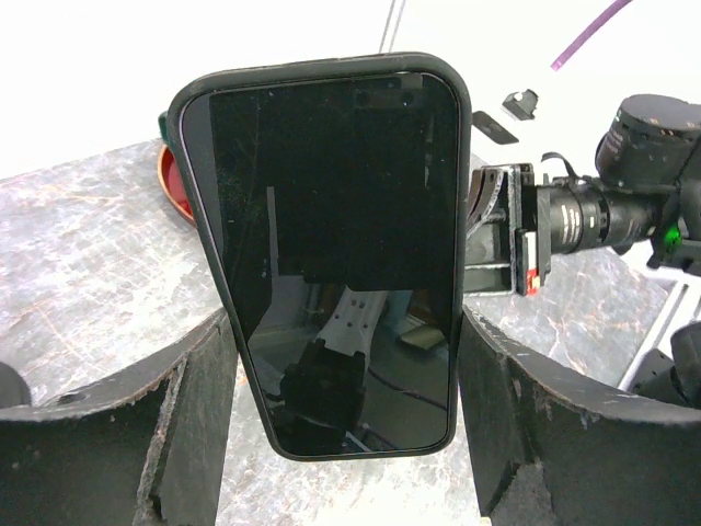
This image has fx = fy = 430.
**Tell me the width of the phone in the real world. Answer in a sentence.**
The real-world width of the phone is close to 7.4 centimetres.

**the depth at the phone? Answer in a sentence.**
The depth of the phone is 11.1 centimetres.

